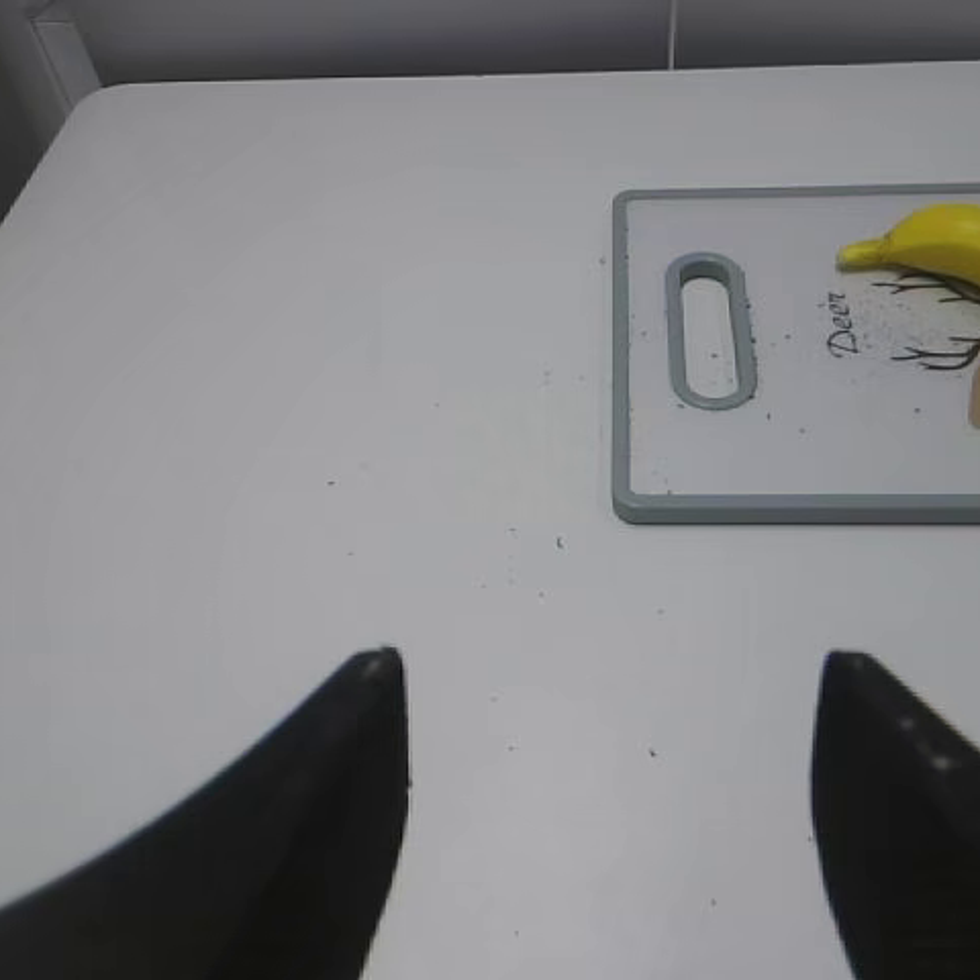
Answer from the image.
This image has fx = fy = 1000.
Compute the lateral displacement of the board at (750, 480) from the center of the fingertips.
a: right: 6.4 cm
b: left: 6.4 cm
Answer: a
please estimate depth for the board at (750, 480)
a: 42.5 cm
b: 75.7 cm
Answer: a
